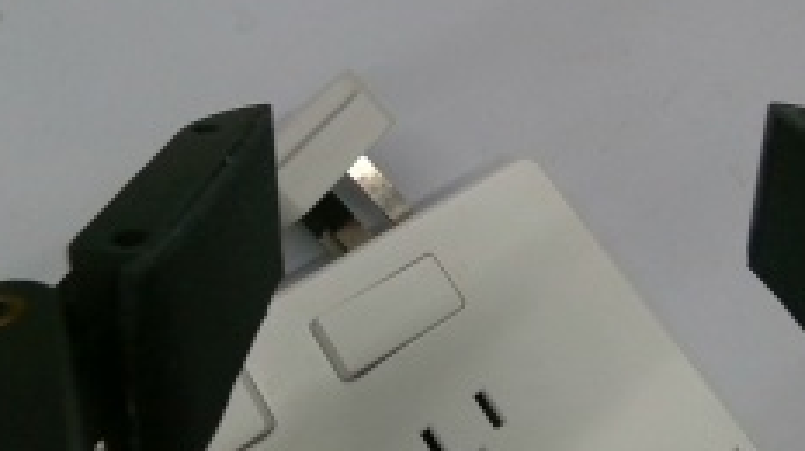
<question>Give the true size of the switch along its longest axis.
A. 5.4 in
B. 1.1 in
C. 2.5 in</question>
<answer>B. 1.1 in</answer>
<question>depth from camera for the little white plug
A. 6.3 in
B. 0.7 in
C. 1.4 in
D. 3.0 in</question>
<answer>A. 6.3 in</answer>
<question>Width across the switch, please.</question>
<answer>0.5 in.</answer>
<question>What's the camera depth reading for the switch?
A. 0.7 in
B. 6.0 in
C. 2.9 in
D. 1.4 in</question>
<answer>B. 6.0 in</answer>
